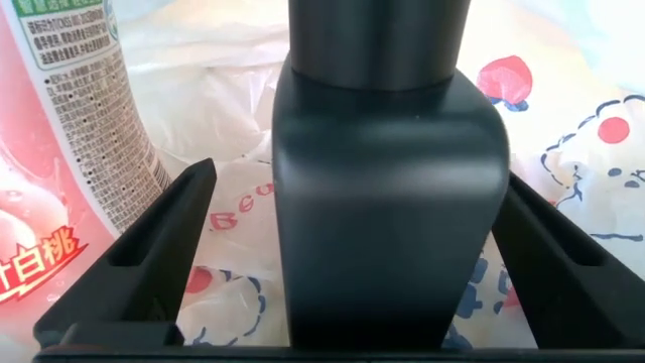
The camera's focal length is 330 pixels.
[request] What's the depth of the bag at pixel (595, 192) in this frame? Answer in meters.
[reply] Roughly 0.128 meters.
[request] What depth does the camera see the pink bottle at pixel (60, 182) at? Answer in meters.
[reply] 0.089 meters, roughly.
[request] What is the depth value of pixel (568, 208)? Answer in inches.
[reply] Roughly 5.1 inches.
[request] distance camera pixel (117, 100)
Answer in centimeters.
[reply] Its depth is about 9.9 centimeters.
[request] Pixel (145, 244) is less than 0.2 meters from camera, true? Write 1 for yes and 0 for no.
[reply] 1
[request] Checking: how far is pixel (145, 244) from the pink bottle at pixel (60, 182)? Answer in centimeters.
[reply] The distance is about 3.0 centimeters.
